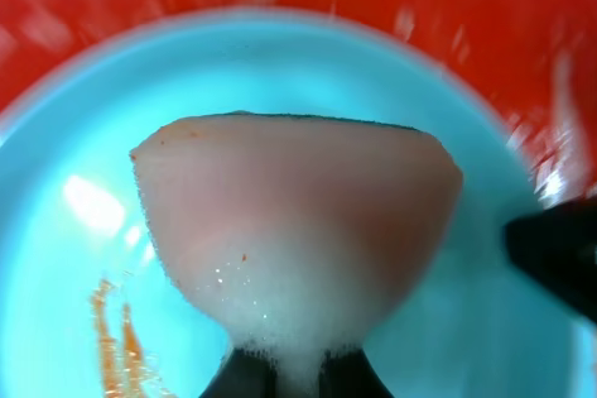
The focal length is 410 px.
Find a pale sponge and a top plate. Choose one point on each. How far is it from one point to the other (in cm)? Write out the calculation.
Pale sponge: pixel (298, 204), depth: about 7.6 cm
Top plate: pixel (43, 234), depth: about 12.4 cm
Difference across the image: about 7.9 cm
Depth difference = 12.4 - 7.6 = 4.8 cm
Straight-line distance = sqrt(difference across the image^2 + depth difference^2) = sqrt(7.9^2 + 4.8^2) = 9.2 cm
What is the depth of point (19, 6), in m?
0.13
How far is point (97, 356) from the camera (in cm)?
12.5
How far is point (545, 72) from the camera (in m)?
0.19
